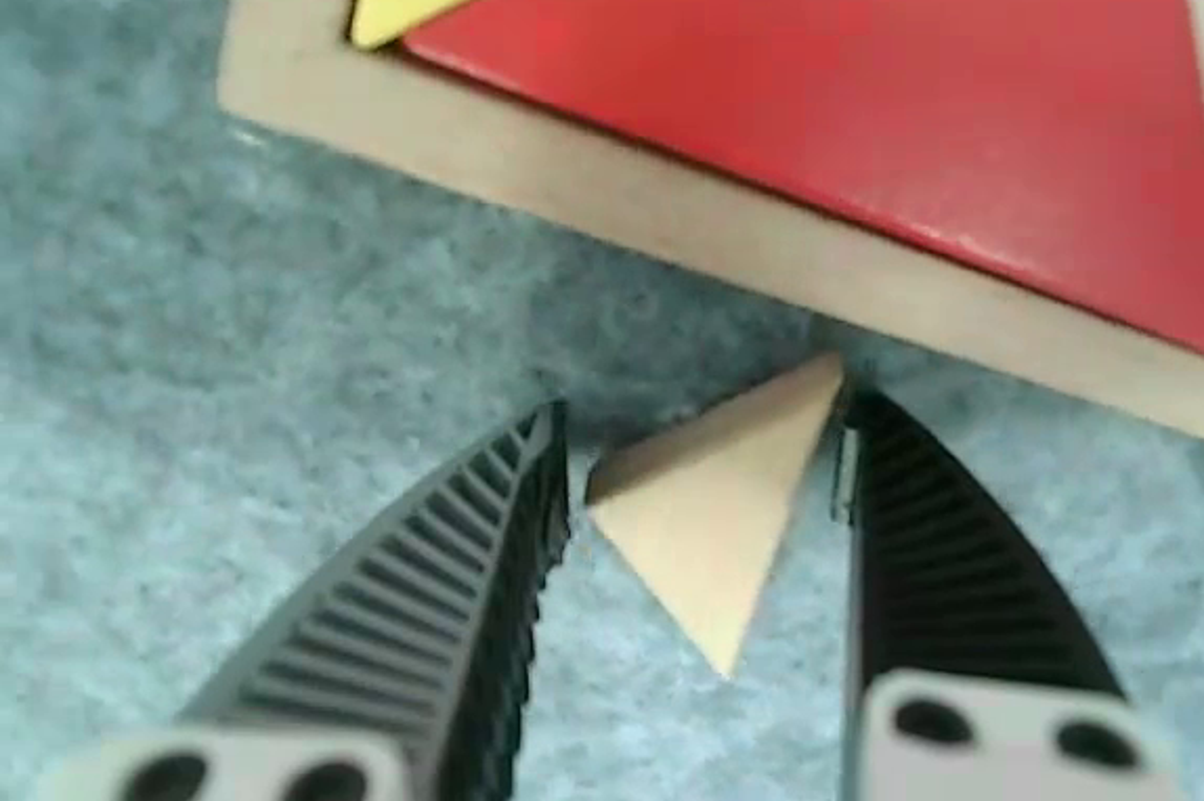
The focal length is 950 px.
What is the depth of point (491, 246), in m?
0.114
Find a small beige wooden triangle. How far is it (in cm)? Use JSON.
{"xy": [710, 514], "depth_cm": 12.2}
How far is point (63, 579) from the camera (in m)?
0.134
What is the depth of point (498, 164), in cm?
9.6
